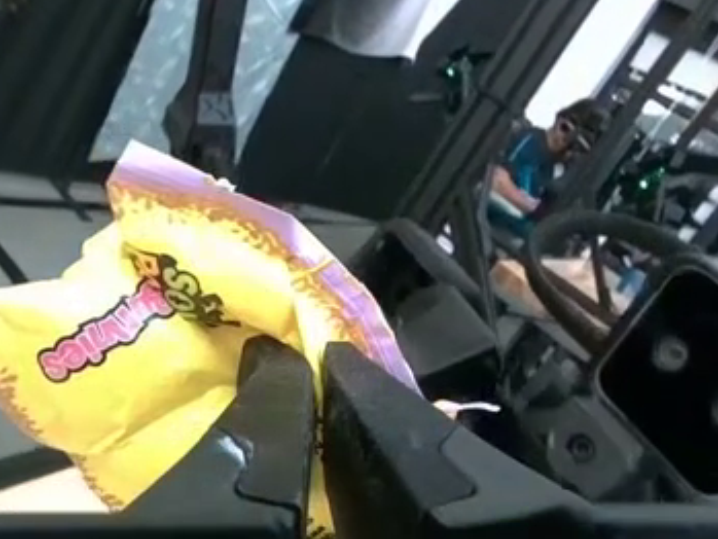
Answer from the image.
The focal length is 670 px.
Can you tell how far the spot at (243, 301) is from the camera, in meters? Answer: Approx. 0.108 meters.
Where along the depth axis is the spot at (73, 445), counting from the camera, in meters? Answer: Approx. 0.104 meters.
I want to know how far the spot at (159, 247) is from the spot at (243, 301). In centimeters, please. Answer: Approx. 1.7 centimeters.
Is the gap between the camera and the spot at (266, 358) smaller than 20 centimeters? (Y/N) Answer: Y.
